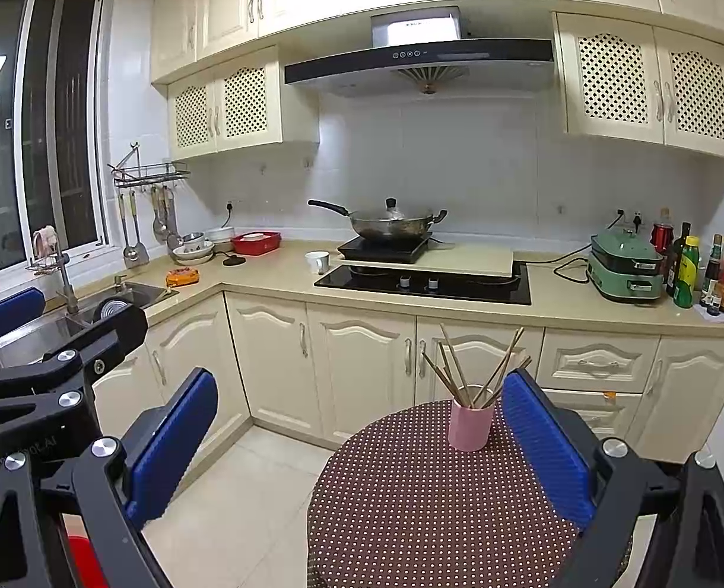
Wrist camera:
1. Depth reading at the dotted table near (x=419, y=524)? Report lengths in meters.
0.5 m
2. Depth reading at the surface at (x=100, y=193)? Report lengths in meters.
1.4 m
3. Depth reading at the surface at (x=417, y=337)? Report lengths in meters.
1.2 m
4. Depth reading at the surface at (x=618, y=273)? Report lengths in meters.
1.0 m
5. Depth reading at the surface at (x=141, y=111)? Report lengths in meters.
1.4 m
